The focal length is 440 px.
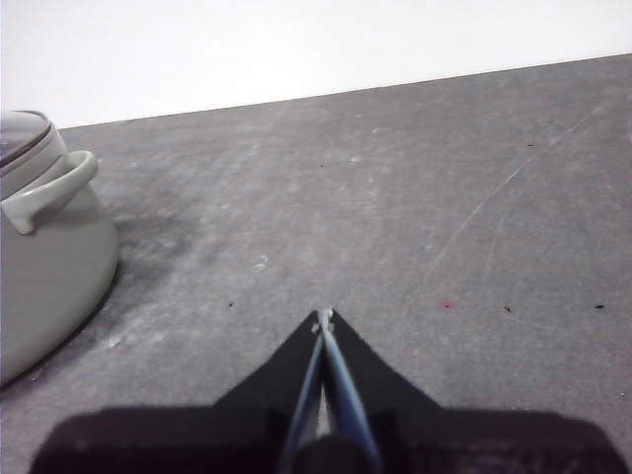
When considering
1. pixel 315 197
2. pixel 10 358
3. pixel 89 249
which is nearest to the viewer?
pixel 10 358

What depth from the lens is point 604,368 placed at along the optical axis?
0.240 m

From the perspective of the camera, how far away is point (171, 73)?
2.627 feet

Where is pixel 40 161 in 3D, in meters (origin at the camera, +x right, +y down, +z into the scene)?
(-0.190, -0.050, 0.300)

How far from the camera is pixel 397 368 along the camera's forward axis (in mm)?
264

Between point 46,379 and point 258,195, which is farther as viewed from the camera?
point 258,195

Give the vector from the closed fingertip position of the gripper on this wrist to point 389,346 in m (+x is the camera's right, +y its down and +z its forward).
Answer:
(0.041, 0.044, 0.146)

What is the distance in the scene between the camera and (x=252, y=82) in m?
0.785

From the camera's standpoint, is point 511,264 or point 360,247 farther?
point 360,247

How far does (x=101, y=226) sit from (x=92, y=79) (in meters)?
0.606

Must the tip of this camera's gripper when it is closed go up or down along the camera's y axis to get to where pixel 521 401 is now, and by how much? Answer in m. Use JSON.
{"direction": "down", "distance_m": 0.060}

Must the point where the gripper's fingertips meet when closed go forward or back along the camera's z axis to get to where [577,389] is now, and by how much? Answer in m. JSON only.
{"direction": "forward", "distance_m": 0.099}

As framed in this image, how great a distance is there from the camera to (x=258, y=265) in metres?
0.380

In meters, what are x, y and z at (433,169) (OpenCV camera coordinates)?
(0.114, -0.070, 0.466)

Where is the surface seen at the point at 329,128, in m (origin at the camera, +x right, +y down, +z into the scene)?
(0.008, -0.150, 0.625)

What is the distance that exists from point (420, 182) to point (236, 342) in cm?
24.7

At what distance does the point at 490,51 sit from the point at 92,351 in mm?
671

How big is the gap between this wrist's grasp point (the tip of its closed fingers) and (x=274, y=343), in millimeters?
176

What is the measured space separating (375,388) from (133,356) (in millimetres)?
276

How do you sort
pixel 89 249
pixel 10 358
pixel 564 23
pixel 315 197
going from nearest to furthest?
1. pixel 10 358
2. pixel 89 249
3. pixel 315 197
4. pixel 564 23

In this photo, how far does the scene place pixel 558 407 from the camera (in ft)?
0.744

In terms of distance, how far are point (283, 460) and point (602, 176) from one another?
42.1 cm

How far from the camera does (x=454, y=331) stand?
28.0cm

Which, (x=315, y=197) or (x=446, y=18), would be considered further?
(x=446, y=18)

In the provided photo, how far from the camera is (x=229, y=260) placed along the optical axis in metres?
0.393

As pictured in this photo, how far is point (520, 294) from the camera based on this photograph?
29.5 centimetres

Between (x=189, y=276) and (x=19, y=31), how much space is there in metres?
0.727
